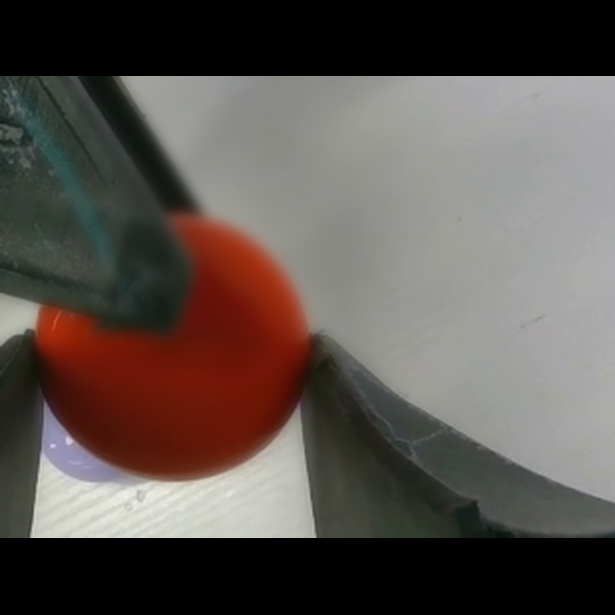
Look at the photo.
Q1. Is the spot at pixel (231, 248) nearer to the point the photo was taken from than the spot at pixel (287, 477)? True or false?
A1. True.

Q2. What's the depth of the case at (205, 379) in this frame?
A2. 12.7 cm.

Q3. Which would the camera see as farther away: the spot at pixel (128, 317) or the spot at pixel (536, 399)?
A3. The spot at pixel (536, 399).

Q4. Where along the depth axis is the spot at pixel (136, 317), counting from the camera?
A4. 11.5 cm.

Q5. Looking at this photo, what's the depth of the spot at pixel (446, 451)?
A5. 9.4 cm.

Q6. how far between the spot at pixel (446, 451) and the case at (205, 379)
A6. 4.7 cm.

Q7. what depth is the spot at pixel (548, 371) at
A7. 23.6 cm.

